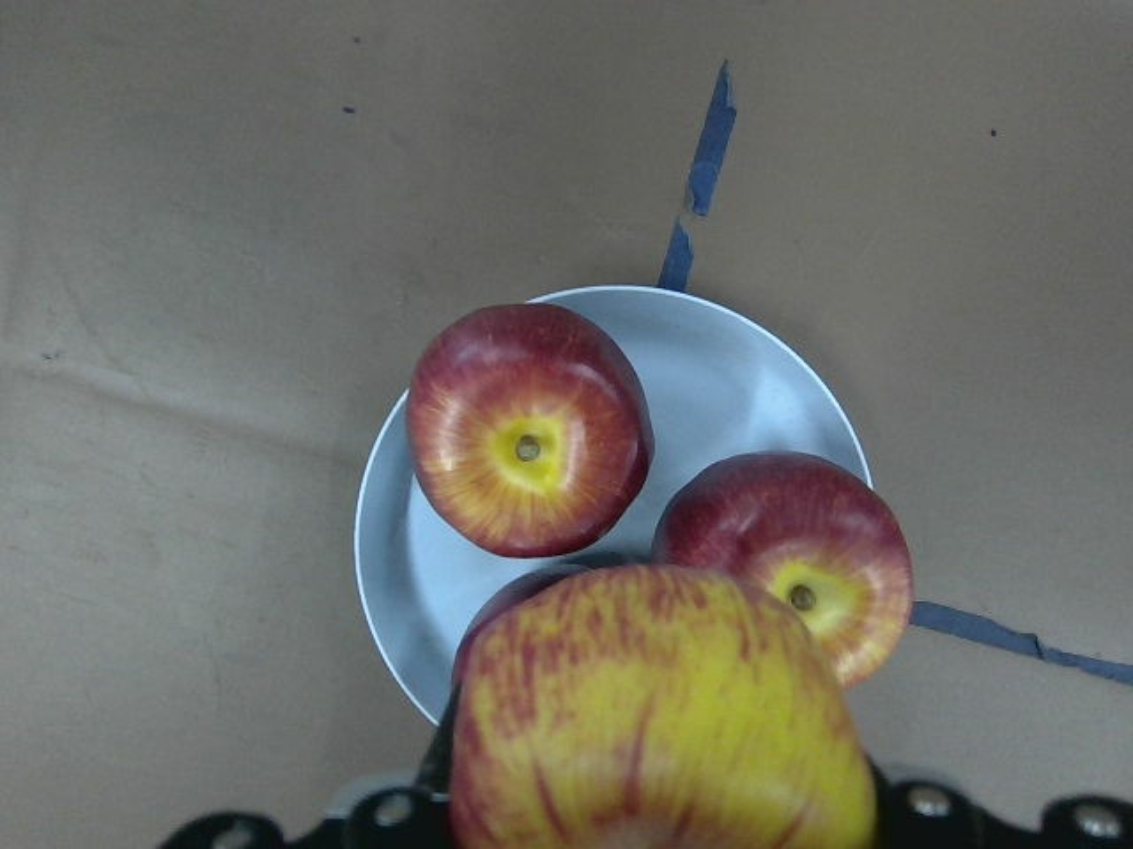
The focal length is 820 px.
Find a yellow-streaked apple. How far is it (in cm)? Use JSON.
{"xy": [647, 706], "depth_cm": 10.8}
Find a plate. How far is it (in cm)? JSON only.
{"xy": [730, 390], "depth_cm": 29.3}
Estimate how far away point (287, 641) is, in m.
0.314
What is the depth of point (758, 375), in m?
0.288
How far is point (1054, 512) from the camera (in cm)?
30.4
